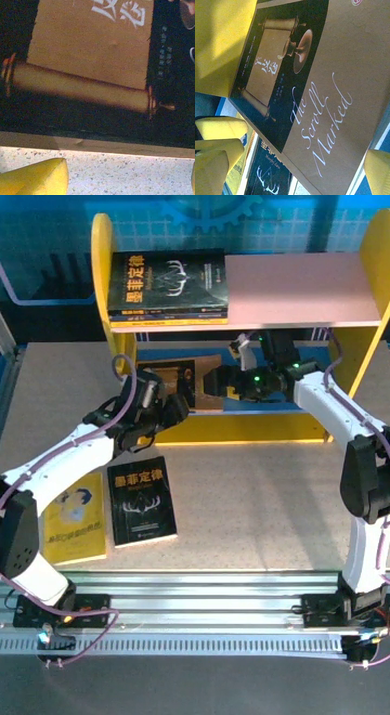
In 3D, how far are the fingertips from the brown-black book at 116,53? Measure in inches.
around 2.1 in
